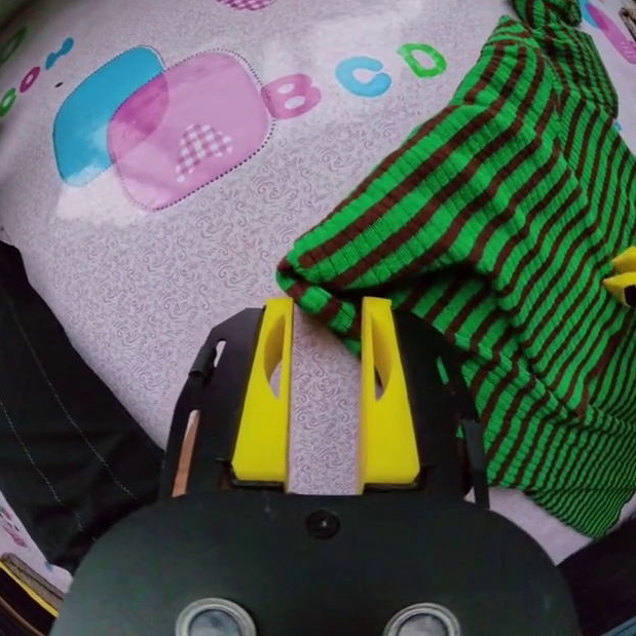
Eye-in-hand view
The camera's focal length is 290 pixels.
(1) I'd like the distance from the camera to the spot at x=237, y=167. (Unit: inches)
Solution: 6.8 inches from the camera.
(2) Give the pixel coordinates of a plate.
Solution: I can't answer that: there isn't a plate in the photo.
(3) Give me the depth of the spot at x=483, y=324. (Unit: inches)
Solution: The spot at x=483, y=324 sits about 6.6 inches away.
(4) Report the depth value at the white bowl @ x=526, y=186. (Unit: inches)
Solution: No white bowl in view, so I can't say.
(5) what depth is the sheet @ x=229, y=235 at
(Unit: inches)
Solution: It's about 7.0 inches away.
